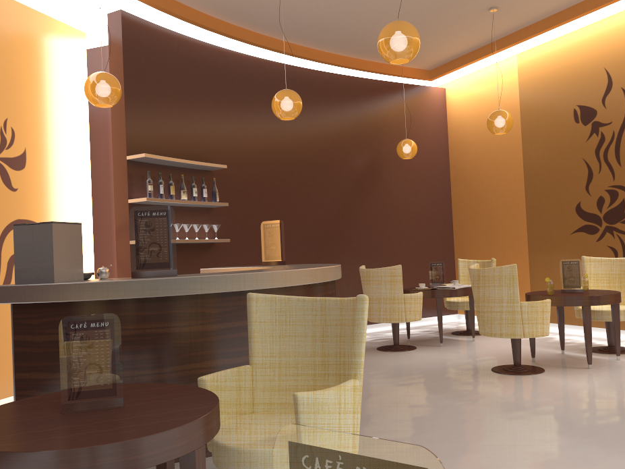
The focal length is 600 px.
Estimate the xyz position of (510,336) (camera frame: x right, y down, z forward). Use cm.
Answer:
(177, 91, 538)

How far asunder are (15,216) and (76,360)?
414 centimetres

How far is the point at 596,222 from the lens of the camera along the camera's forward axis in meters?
7.47

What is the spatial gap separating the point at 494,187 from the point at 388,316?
3.20 m

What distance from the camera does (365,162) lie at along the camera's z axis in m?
8.96

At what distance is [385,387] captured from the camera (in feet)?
17.1

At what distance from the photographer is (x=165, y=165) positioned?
658 centimetres

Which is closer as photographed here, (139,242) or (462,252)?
(139,242)

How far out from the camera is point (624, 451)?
3383 millimetres

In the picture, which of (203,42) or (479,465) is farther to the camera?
(203,42)

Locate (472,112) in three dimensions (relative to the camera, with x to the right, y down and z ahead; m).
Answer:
(2.49, -1.89, 9.31)

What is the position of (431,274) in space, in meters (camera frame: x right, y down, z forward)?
(1.53, 0.51, 7.70)

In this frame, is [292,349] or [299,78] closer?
[292,349]

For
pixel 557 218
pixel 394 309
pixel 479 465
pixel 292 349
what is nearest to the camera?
pixel 292 349

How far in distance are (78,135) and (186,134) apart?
3.83 ft

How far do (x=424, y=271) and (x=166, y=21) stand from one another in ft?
17.3

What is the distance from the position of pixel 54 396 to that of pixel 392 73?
305 inches

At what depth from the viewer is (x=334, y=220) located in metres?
8.58

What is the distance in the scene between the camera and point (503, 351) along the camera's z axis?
6.72m

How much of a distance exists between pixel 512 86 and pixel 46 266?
23.7 feet

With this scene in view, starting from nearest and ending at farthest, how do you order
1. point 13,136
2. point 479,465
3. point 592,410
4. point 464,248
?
point 479,465, point 592,410, point 13,136, point 464,248

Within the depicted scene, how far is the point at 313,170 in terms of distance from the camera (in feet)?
27.5

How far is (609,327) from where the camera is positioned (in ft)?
21.1
